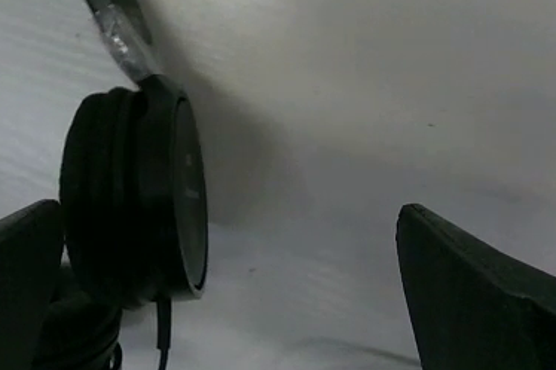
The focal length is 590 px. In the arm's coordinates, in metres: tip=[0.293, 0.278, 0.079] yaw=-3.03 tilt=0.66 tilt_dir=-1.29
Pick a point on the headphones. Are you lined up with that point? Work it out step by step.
Headphones: pixel (133, 190)
Going straight down, the gripper lands at: (258, 154)
Gap right in the picture ≈ -0.027 m
Gap up in the picture ≈ 0.004 m
Picture right, in the arm's axes = (cos(yaw), sin(yaw)) = (cos(-3.03), sin(-3.03)) = (-0.994, -0.111)
Picture up, in the arm's axes = (-sin(yaw), cos(yaw)) = (0.111, -0.994)
Move = gap right * picture right + gap up * picture up = -0.027 * (-0.994, -0.111) + 0.004 * (0.111, -0.994) = (0.027, -0.001) m
Goal = tip + move = (0.293, 0.278) + (0.027, -0.001) = (0.320, 0.277) m
Length of the move = sqrt(0.027^2 + (-0.001)^2) = 0.027 m
Lined up (within 0.02 m)? 0.027 >= 0.02, so no
